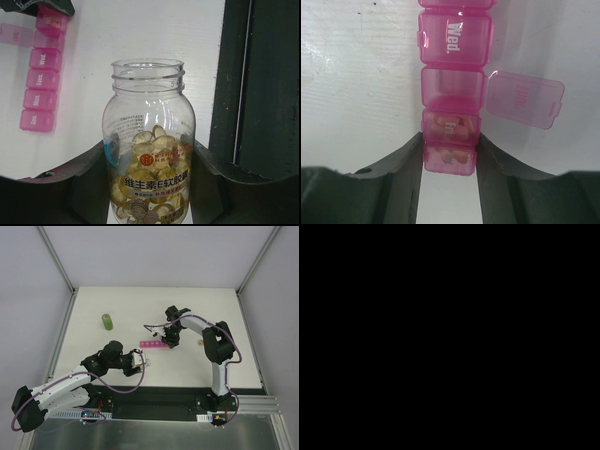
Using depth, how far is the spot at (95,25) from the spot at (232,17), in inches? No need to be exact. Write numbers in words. eight inches
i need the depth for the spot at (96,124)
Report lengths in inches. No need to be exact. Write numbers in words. ten inches
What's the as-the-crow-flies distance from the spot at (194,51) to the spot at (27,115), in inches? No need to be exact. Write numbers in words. nine inches
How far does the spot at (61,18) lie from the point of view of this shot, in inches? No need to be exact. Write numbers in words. eleven inches
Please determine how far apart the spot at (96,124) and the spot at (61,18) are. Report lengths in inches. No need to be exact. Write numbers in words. six inches
